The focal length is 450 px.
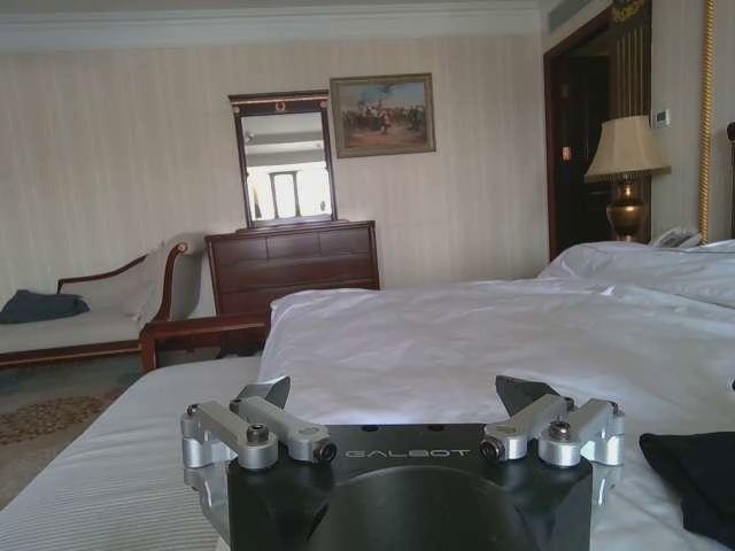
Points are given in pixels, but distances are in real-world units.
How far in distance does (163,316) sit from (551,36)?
3.52 m

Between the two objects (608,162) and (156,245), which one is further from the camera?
(156,245)

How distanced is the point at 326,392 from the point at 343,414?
0.320 feet

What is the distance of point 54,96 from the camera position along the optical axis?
321.4cm

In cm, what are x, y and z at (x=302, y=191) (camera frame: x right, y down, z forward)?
(-52.0, -69.7, 350.8)

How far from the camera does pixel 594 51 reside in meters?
3.38

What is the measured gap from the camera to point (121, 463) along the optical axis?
3.002 ft

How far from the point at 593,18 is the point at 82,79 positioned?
358.6 centimetres

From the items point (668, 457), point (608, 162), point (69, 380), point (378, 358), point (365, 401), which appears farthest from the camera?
point (69, 380)

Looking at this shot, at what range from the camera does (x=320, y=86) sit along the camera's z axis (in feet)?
11.40

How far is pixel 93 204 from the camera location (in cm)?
333.2

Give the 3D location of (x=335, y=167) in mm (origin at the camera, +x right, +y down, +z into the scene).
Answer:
(-266, -897, 3560)

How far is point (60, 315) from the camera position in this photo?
3.05m

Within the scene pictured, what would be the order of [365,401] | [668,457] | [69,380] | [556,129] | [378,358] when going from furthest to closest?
[556,129], [69,380], [378,358], [365,401], [668,457]

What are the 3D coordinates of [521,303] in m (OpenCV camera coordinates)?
(0.428, 0.063, 1.277)

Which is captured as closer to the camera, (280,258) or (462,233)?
(280,258)

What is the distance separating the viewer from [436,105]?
3.62 m

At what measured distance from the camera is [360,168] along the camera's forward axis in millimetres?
3590

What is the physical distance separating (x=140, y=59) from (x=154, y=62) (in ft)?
0.31

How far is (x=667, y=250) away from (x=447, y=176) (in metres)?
2.42

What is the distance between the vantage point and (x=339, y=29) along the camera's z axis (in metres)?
3.44

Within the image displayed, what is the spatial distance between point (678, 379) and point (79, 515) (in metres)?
0.99

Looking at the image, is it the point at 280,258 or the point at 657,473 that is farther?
the point at 280,258
